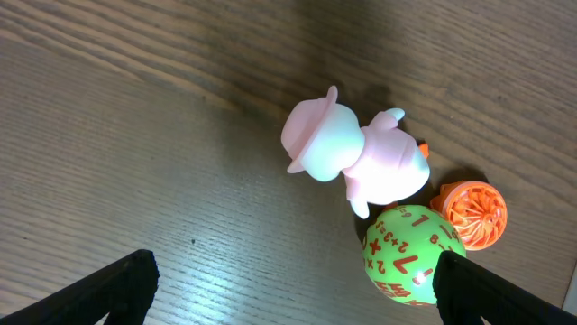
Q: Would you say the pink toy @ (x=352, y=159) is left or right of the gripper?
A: right
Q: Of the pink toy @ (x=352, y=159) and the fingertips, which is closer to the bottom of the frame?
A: the fingertips
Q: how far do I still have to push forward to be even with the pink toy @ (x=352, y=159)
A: approximately 99mm
